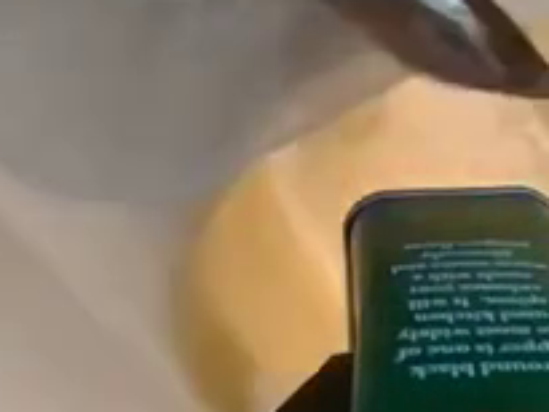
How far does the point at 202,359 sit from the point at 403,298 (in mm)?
171

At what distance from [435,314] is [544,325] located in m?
0.012

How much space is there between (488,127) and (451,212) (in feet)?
0.377

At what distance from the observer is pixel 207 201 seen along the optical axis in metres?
0.239

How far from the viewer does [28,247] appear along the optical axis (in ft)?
0.798

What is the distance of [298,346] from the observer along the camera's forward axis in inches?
10.22

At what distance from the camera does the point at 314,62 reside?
22.0 cm

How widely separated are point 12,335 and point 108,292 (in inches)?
1.20

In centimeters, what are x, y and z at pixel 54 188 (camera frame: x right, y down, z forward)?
(-5.6, -0.4, 23.6)

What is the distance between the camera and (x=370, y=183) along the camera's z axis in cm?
23.2

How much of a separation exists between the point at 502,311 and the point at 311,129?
13.9cm

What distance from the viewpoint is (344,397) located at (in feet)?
0.298

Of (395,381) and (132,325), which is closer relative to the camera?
(395,381)

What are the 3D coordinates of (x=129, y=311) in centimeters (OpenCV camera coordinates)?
(-4.0, 3.1, 25.3)

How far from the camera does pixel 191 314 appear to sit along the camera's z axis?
25.4 cm

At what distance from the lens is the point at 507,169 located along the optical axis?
23.0 cm

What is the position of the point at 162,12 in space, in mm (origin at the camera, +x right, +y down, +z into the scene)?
(-26, -47, 217)

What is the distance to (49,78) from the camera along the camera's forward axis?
223mm

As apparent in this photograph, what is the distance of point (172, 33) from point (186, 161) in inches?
1.33
